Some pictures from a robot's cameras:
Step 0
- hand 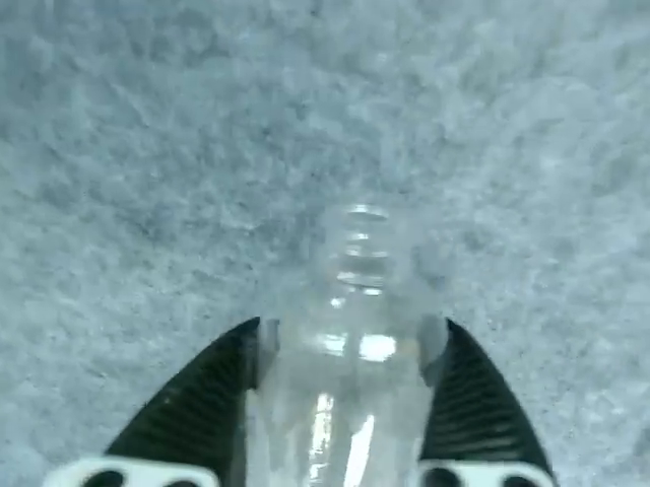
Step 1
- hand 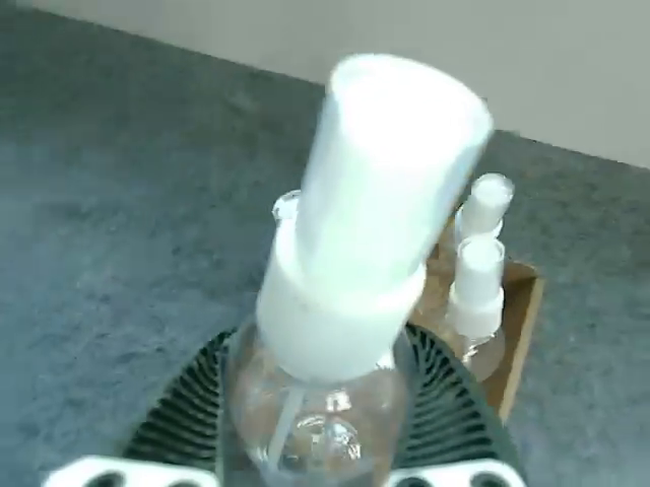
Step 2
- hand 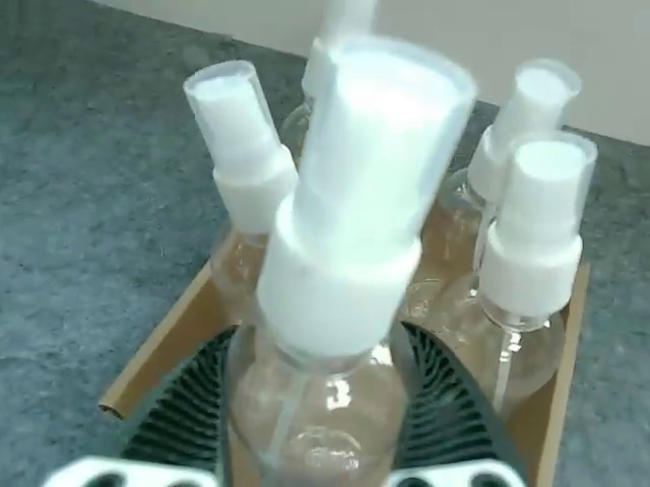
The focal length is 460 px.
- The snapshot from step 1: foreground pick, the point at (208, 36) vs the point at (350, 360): the point at (350, 360)
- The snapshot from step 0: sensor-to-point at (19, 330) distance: 14 centimeters
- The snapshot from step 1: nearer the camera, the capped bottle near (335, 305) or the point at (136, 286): the capped bottle near (335, 305)
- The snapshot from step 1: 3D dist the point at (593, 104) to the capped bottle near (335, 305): 36 centimeters
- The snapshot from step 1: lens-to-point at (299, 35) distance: 40 centimeters
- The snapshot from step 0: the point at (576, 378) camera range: 13 centimeters
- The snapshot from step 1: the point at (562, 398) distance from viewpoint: 29 centimeters
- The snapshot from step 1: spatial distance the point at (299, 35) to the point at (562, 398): 35 centimeters
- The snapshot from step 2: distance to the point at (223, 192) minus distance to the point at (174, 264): -12 centimeters
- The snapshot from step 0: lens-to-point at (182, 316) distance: 13 centimeters
